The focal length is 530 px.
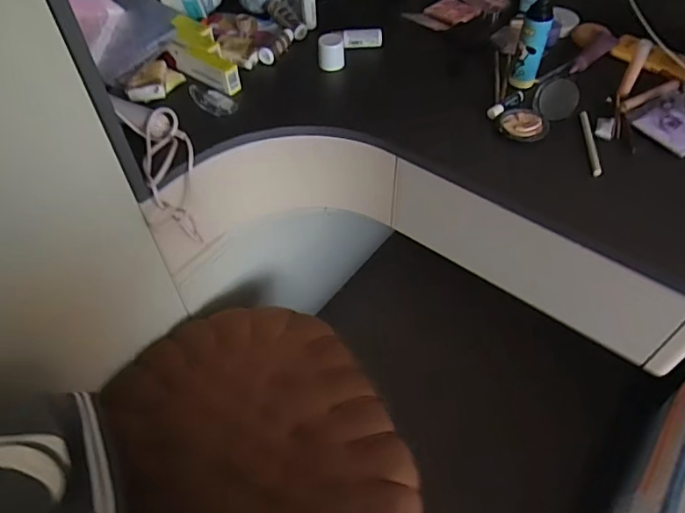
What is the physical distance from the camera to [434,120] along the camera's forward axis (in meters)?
0.914

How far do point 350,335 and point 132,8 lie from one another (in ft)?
3.251

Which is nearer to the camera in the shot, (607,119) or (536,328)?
(607,119)

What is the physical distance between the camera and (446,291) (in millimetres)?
1398

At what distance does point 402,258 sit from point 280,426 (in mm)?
721

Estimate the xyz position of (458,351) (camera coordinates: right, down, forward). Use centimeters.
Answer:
(30.8, 25.2, 138.9)

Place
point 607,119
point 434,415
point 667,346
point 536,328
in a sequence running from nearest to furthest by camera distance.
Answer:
point 667,346 < point 607,119 < point 536,328 < point 434,415

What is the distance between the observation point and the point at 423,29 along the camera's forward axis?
2.988 ft

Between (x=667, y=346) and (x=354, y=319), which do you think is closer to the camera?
(x=667, y=346)

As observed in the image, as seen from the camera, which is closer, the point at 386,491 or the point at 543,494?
the point at 386,491

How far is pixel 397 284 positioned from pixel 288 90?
697mm

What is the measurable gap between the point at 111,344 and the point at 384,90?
2.018 ft

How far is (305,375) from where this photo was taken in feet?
2.854

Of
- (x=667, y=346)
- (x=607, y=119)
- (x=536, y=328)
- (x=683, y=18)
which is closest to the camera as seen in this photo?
(x=667, y=346)

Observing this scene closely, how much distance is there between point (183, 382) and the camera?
2.744ft

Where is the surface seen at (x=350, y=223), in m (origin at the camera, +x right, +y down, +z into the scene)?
(0.020, -0.081, 1.290)

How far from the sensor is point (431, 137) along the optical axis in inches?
35.83

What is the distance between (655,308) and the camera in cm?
66.6

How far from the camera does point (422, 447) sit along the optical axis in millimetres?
1461

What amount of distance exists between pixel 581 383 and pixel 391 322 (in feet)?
1.708

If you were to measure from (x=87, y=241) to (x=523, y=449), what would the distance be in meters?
1.071

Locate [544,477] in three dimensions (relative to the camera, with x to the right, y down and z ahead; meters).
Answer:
(0.473, 0.516, 1.228)

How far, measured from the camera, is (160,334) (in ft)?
2.909
